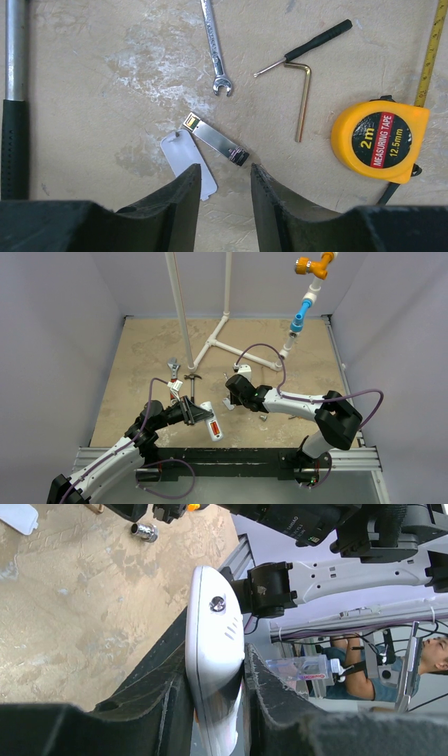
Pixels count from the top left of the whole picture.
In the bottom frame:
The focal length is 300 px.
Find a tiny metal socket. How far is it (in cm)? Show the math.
Position in the image: (145, 532)
Edges: (131, 531), (158, 534)
Span in the image = √((158 - 131)² + (534 - 531)²) = 27 px
True span ≈ 3.2 cm
Distance from the camera = focal length · true span / span in the image = 300 · 3.2 / 27 = 35.6 cm
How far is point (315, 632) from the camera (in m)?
0.831
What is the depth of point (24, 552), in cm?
23.1
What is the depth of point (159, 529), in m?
0.417
